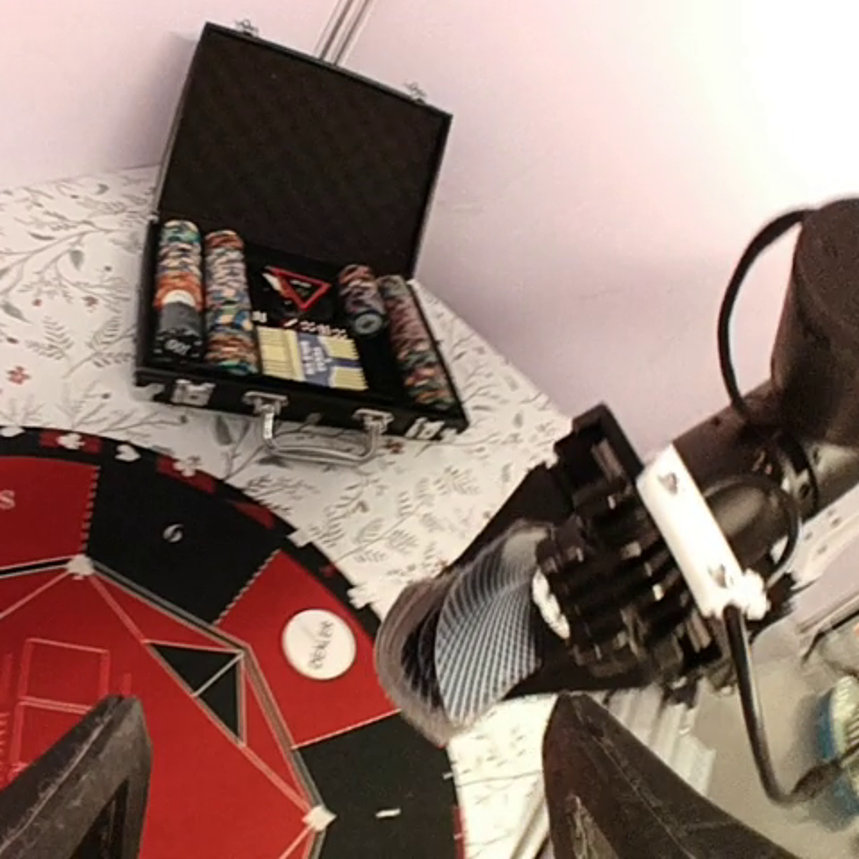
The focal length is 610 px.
**Question:** How far across, left or right, is the deck located at (485, 627) from the jaws? Use inches.
**Answer:** Right 1.6 inches

**Question:** Would a 3.8 inches advance of the TCP along its approach vector fall short of the deck located at (485, 627)?
**Answer:** No

